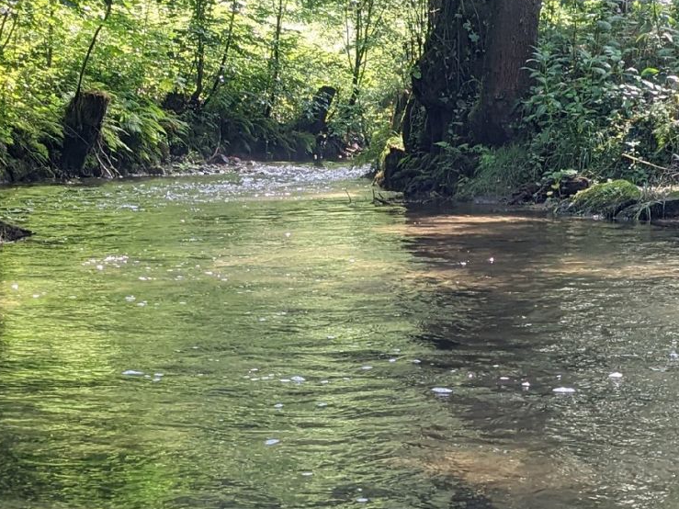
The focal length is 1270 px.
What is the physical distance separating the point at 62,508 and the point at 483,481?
3.71 ft

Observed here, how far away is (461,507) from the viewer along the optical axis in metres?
3.23

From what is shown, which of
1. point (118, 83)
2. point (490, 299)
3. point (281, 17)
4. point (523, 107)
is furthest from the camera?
point (281, 17)

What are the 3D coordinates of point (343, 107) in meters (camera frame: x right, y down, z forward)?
(0.06, -3.32, 29.10)

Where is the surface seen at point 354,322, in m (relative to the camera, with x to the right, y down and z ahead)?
(0.07, 0.32, 5.97)

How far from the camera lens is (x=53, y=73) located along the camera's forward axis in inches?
736

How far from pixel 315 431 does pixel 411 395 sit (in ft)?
1.99

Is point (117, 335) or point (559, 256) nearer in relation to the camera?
point (117, 335)

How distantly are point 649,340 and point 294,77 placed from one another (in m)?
22.6

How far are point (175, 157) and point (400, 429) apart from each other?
19423 mm

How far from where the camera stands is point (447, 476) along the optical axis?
137 inches

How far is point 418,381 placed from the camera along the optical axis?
4.67 meters

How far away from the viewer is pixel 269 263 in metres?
8.13

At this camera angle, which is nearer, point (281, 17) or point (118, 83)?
point (118, 83)

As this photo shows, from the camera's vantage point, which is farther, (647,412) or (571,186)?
(571,186)

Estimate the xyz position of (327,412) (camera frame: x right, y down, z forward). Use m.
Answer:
(-0.04, 0.52, 4.17)

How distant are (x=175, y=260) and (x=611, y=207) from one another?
5.11 meters

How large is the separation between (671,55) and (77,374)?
977 centimetres

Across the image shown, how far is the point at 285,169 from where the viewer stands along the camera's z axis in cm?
2264

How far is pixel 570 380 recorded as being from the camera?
15.6 feet

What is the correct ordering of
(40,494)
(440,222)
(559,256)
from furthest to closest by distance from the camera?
(440,222), (559,256), (40,494)

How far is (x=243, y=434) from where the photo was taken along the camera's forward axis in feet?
12.7

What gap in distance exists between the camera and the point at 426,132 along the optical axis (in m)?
15.3
